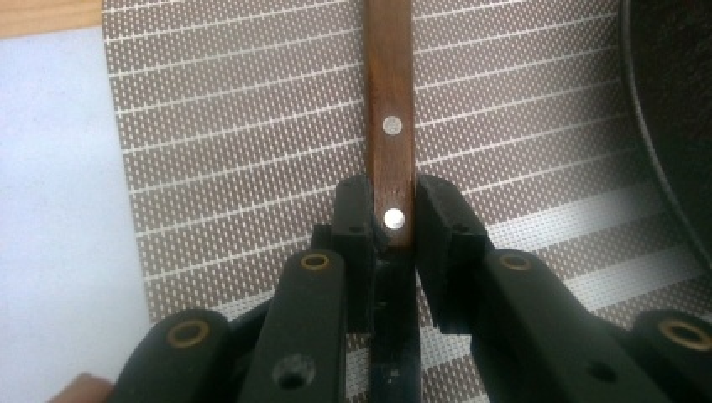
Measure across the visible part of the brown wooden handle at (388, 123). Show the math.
Physical span ≈ 1.3 cm
Edge pixels: (366, 124), (413, 123)
Span in the image = √((413 - 366)² + (124 - 123)²) = 47 px
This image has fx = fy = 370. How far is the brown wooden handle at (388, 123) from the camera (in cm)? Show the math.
Distance from the camera = focal length · physical span / span in the image = 370 · 1.3 / 47 = 10.2 cm
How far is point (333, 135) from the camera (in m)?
0.117
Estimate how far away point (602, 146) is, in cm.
12.6
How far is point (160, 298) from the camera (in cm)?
10.1
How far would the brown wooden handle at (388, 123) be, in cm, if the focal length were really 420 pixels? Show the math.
Distance from the camera = focal length · physical span / span in the image = 420 · 1.3 / 47 = 11.6 cm
